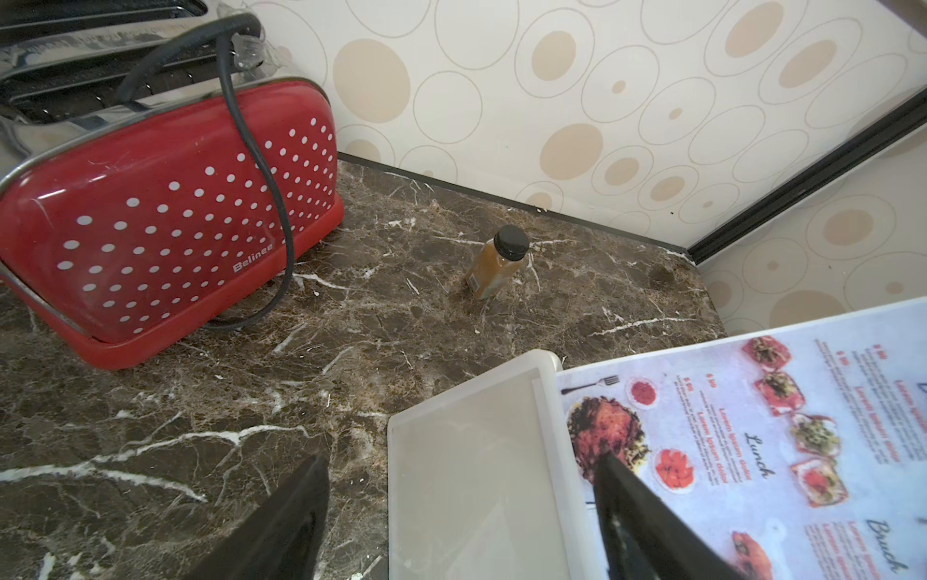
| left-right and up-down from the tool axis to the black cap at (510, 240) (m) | right by 0.060, down by 0.039 |
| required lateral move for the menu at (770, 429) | right |
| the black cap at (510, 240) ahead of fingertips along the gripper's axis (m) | 0.309 |
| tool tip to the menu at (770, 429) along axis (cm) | 4.4 |
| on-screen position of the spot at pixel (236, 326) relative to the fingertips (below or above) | above |
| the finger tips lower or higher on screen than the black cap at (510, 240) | lower |
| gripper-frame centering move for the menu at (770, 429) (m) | right by 0.144, down by 0.034 |
